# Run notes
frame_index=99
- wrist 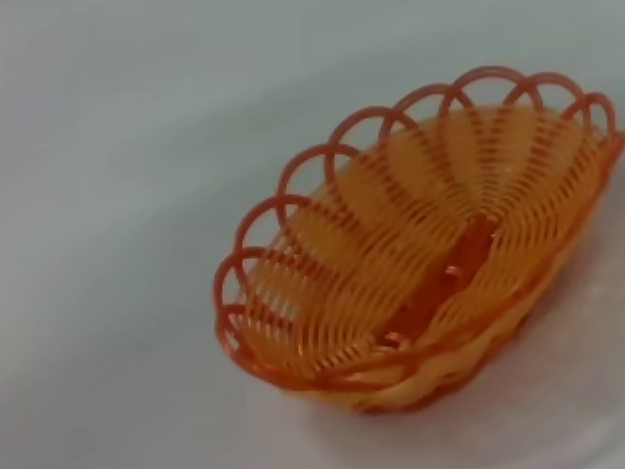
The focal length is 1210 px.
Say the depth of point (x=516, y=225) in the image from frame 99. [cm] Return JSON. {"answer_cm": 50.2}
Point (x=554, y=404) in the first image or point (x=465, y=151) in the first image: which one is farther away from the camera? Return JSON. {"answer": "point (x=465, y=151) in the first image"}
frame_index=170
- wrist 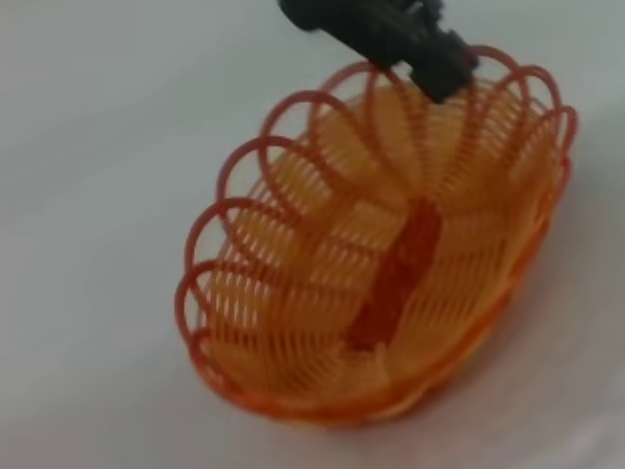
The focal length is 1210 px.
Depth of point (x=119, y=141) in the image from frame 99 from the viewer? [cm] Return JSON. {"answer_cm": 70.4}
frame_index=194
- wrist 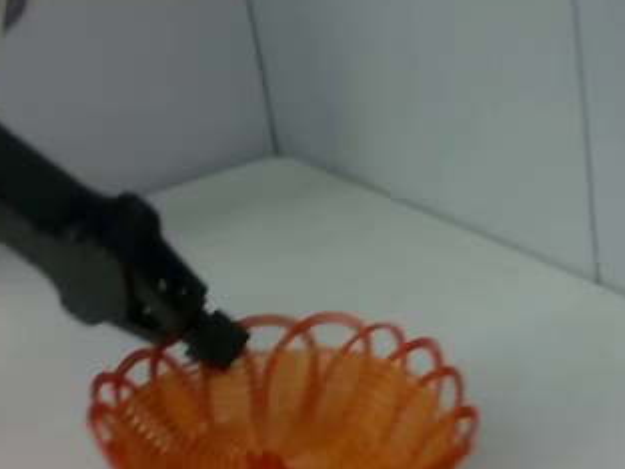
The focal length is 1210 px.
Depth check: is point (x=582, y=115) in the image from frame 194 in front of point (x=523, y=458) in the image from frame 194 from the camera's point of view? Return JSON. {"answer": false}
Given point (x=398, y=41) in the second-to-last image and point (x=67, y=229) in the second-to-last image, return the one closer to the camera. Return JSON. {"answer": "point (x=398, y=41) in the second-to-last image"}
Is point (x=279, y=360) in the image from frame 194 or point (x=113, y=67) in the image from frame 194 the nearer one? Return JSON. {"answer": "point (x=279, y=360) in the image from frame 194"}
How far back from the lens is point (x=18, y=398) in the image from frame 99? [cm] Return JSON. {"answer_cm": 54.0}
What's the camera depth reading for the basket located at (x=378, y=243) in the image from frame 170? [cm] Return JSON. {"answer_cm": 51.1}
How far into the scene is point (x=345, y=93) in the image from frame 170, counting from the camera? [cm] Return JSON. {"answer_cm": 64.2}
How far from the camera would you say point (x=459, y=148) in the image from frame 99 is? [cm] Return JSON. {"answer_cm": 53.5}
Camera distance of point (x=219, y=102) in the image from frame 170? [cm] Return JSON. {"answer_cm": 69.1}
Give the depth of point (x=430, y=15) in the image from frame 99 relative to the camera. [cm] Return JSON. {"answer_cm": 71.2}
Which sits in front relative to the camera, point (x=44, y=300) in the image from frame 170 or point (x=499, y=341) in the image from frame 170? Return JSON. {"answer": "point (x=499, y=341) in the image from frame 170"}
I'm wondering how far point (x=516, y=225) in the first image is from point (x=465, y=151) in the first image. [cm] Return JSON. {"answer_cm": 4.9}
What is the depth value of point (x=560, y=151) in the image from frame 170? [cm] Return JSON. {"answer_cm": 49.6}
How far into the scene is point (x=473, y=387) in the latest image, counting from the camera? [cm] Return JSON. {"answer_cm": 65.7}
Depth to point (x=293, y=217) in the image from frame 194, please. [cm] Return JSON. {"answer_cm": 94.0}
